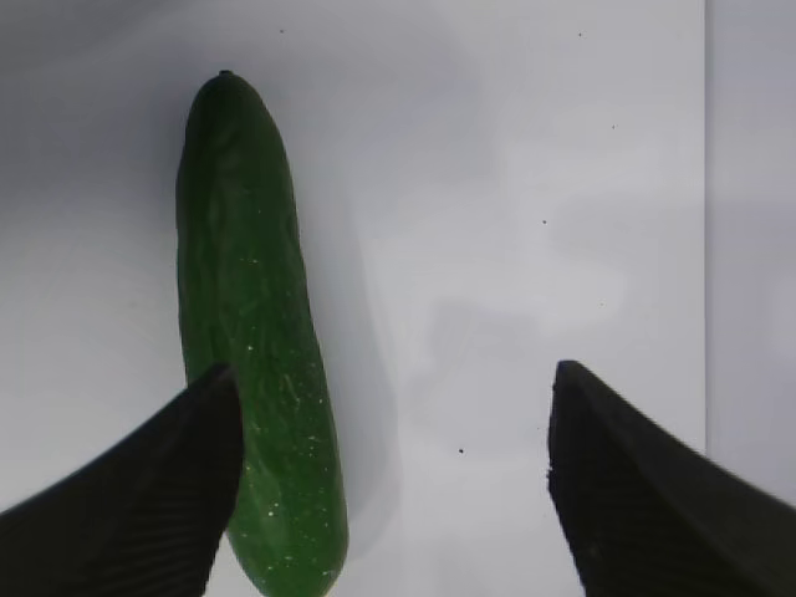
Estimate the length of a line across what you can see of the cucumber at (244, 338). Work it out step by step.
Physical span: about 3.9 cm
Endpoints: (181, 350), (314, 327)
Apparent span = sqrt((314 - 181)^2 + (350 - 327)^2) = 135 px
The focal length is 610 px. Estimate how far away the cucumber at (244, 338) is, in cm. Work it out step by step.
Depth = focal length * physical span / apparent span = 610 * 3.9 / 135 = 17.6 cm
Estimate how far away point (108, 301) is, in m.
0.201
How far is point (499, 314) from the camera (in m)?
0.245
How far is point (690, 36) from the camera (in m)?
0.271
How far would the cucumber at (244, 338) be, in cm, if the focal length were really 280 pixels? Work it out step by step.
Depth = focal length * physical span / apparent span = 280 * 3.9 / 135 = 8.1 cm
